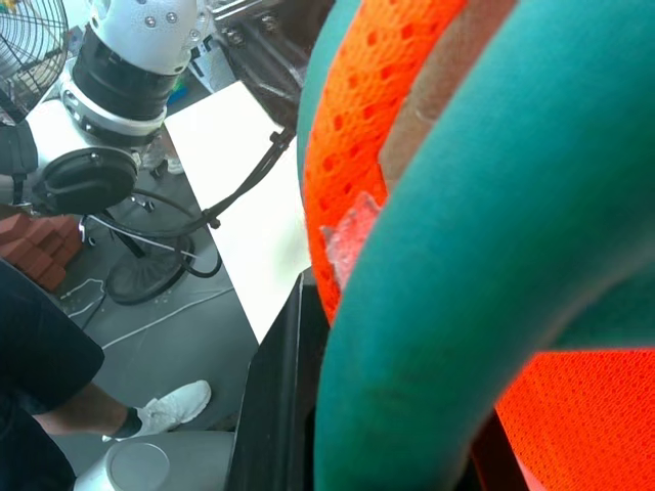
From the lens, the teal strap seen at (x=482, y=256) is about 4.5 cm away.
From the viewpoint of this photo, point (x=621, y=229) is 4.4 cm away.
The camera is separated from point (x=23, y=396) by 73.0 cm.
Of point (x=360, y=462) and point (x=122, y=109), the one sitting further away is point (x=122, y=109).
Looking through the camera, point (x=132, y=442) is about 36.8 cm away.
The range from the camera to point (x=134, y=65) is 22.5 cm.
